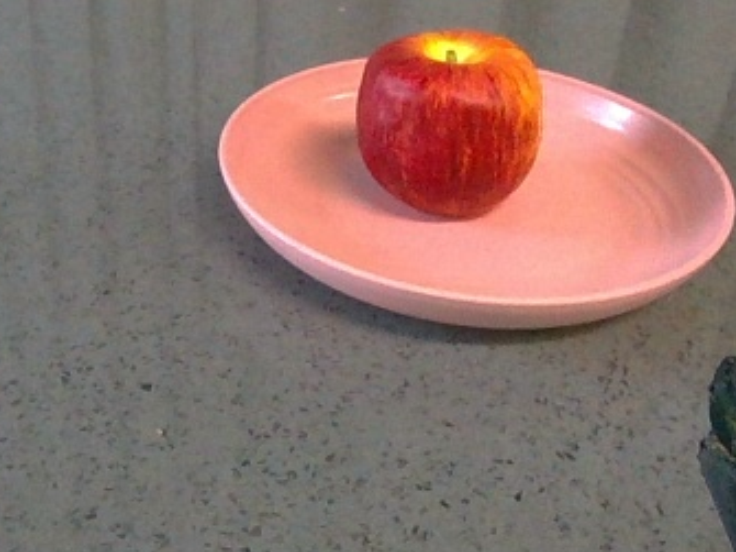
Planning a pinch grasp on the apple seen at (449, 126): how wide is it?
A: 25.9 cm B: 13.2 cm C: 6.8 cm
C
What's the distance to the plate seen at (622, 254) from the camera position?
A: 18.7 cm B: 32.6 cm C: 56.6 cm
B
